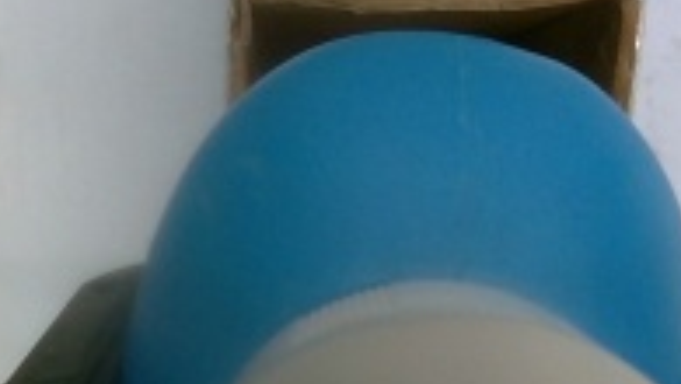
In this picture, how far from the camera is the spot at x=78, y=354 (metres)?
Approximately 0.078 m

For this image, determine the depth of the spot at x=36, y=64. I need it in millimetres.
Approximately 364 mm

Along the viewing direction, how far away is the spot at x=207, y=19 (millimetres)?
Approximately 364 mm

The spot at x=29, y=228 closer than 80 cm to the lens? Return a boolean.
True

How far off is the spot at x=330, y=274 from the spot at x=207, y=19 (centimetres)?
Approximately 31.3 cm

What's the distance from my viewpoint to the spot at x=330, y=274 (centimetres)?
Approximately 7.1 cm

